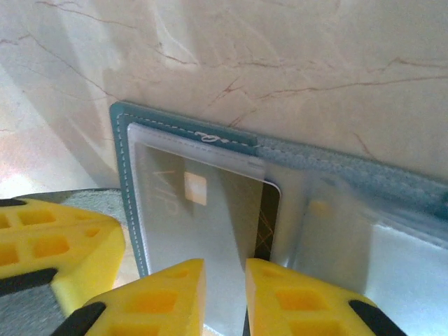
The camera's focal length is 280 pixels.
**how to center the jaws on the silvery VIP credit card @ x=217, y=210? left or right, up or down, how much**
left by 0.3 cm and up by 2.0 cm

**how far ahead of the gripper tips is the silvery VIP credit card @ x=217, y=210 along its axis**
0.8 cm

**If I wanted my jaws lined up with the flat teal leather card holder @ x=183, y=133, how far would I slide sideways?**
left by 1.3 cm

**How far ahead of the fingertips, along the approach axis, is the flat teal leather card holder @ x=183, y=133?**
1.5 cm

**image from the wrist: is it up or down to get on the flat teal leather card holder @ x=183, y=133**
up

